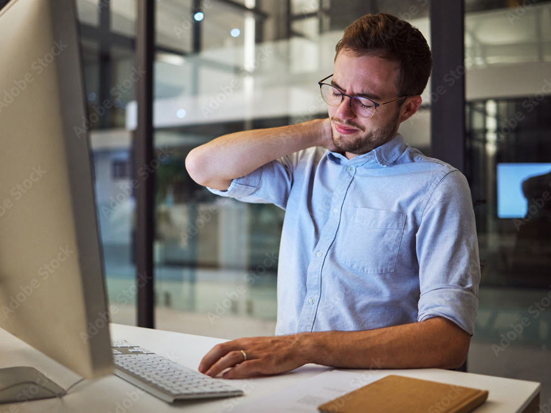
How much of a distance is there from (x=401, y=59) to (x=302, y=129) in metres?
0.34

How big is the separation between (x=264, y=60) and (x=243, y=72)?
134 millimetres

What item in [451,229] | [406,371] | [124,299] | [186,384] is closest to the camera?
[186,384]

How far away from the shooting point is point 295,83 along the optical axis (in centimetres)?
261

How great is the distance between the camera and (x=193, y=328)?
2.97 m

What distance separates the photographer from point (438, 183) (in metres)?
1.31

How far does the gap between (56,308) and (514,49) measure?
1946mm

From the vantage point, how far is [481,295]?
204 cm

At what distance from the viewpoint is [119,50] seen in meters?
3.14

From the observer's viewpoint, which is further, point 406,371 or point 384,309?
point 384,309

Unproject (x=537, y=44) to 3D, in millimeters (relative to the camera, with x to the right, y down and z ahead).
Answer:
(997, -615, 1923)

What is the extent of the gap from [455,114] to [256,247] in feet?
4.29

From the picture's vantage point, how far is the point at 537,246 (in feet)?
6.37

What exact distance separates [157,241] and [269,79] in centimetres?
116

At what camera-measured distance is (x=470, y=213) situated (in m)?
1.27

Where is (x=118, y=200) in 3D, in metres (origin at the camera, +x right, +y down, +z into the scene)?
(-1.00, -0.04, 3.21)

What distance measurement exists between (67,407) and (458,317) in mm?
803

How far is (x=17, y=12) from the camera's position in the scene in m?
0.62

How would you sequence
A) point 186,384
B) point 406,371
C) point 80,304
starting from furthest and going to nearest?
1. point 406,371
2. point 186,384
3. point 80,304

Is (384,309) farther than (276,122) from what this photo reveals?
No

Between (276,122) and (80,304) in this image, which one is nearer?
(80,304)

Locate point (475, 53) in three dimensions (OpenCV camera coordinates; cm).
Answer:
(79, -60, 198)

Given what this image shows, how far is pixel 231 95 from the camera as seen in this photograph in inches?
110
